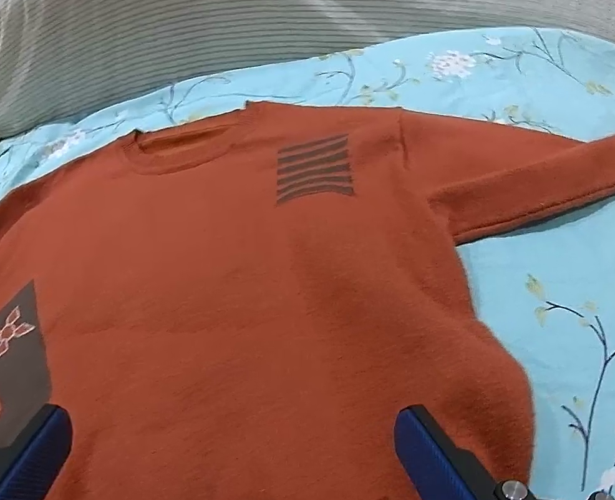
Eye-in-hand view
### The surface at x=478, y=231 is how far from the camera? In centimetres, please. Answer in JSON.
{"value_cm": 24.0}

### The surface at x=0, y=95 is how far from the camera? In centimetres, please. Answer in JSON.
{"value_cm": 49.3}

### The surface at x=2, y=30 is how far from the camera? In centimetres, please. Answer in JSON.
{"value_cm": 41.4}

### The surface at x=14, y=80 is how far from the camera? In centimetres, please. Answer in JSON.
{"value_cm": 48.3}

